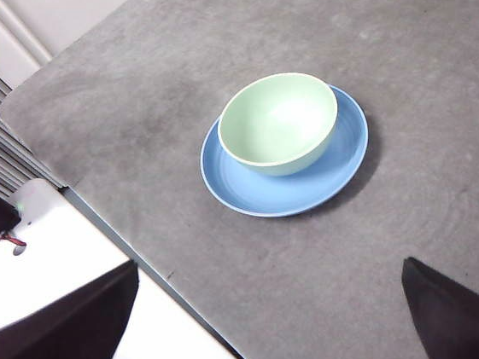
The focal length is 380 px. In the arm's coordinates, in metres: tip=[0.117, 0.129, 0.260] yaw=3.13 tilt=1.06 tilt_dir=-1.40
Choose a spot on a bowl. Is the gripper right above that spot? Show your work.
Bowl: at (279, 122)
Going straight down, the gripper lands: below the image
Offset right in the image ≈ -0.056 m
Offset up in the image ≈ 0.294 m
Image right, in the arm's axes = (cos(yaw), sin(yaw)) = (cos(3.13), sin(3.13)) = (-1.000, 0.012)
Image up, in the arm's axes = (-sin(yaw), cos(yaw)) = (-0.012, -1.000)
Move = offset right × image right + offset up × image up = -0.056 × (-1.000, 0.012) + 0.294 × (-0.012, -1.000) = (0.052, -0.295) m
New position = tip + move = (0.117, 0.129) + (0.052, -0.295) = (0.169, -0.166) m
Distance to move = √(0.052² + (-0.295)²) = 0.300 m
Lined up (within 0.02 m)? 0.300 ≥ 0.02, so no
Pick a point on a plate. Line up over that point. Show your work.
Plate: at (346, 159)
Going straight down, the gripper lands: below the image
Offset right in the image ≈ 0.015 m
Offset up in the image ≈ 0.228 m
Image right, in the arm's axes = (cos(yaw), sin(yaw)) = (cos(3.13), sin(3.13)) = (-1.000, 0.012)
Image up, in the arm's axes = (-sin(yaw), cos(yaw)) = (-0.012, -1.000)
Move = offset right × image right + offset up × image up = 0.015 × (-1.000, 0.012) + 0.228 × (-0.012, -1.000) = (-0.018, -0.228) m
New position = tip + move = (0.117, 0.129) + (-0.018, -0.228) = (0.099, -0.099) m
Distance to move = √((-0.018)² + (-0.228)²) = 0.229 m
Already lined up (within 0.02 m)? 0.229 ≥ 0.02, so no
